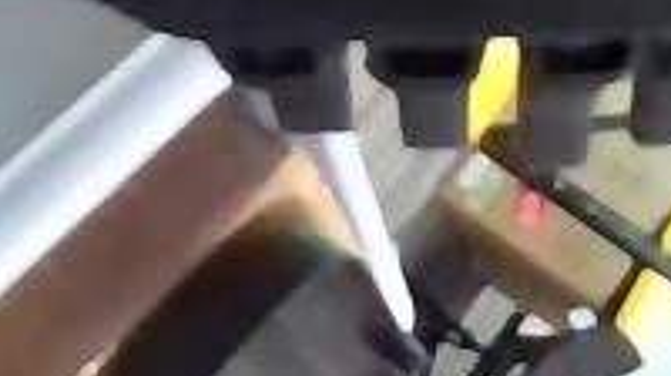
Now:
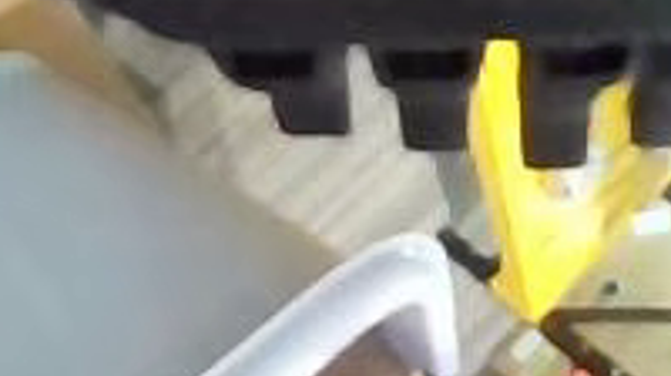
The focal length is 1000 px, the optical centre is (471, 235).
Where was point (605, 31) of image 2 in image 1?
on the gripper
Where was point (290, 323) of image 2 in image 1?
[112, 66]
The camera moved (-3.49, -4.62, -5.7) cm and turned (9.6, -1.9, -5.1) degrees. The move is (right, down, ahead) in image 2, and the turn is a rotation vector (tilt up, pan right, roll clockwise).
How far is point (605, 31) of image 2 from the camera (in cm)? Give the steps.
In image 1: it moves with the camera, so can't triangulate
Estimated depth ≈ 6.5 cm
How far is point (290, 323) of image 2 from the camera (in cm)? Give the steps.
In image 1: (112, 66)
Lens distortion: small
With the camera's turn undone = (112, 66) rotated by (-9.6, 1.9, 5.1) degrees = (163, 207)
Parallax in x = 163 − 290 = -127 px
Pixels from centre = 163 − 471 = -308 px
Depth = (focal length × move right − pixels from centre × move ahead) ÷ parallax = (1000 × (-3.49) − (-308) × (-5.7)) ÷ (-127) = (-3490 − 1755.6) ÷ (-127) = -5245.6 ÷ (-127) = 41.3 cm
